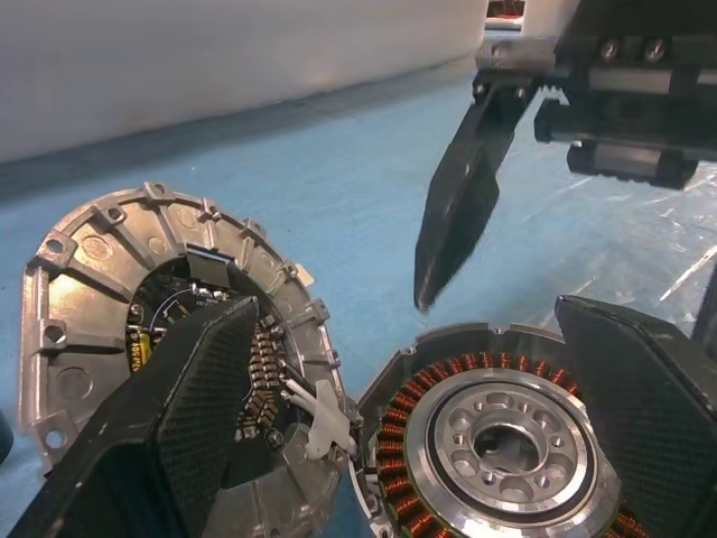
What's the depth to the lid at [96, 294]? Reply in plain English.

The lid at [96, 294] sits about 9.7 centimeters away.

Check whether the distance from the camera to point [132, 332] exceeds 5 centimeters. (Y/N)

Y

Distance from camera: which is greater, point [452, 271] or point [316, 177]? Reply in plain English.

Point [316, 177] lies farther out.

Does the gap between the lens and point [658, 141] exceed 20 centimeters? (Y/N)

N

How far does point [505, 110] lie from the point of view of this shot? Reply in plain English.

About 14.1 centimeters from the camera.

Is the distance from the camera to point [571, 343] smaller than the distance from the camera to point [474, 109]? (Y/N)

Y

